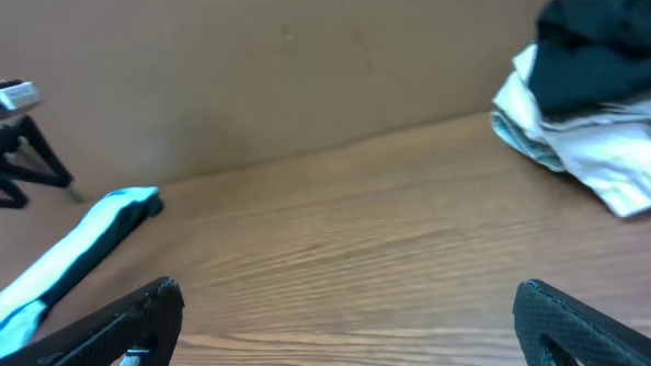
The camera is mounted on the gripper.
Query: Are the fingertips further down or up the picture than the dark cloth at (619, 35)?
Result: In the picture, the fingertips appear further down.
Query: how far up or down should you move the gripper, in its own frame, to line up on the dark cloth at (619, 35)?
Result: Move the gripper 4.8 centimeters up.
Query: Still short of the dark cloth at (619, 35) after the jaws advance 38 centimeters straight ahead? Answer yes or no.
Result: no
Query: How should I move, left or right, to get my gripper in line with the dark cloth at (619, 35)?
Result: My answer: right.
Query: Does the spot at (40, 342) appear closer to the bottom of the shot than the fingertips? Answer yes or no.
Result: Yes.
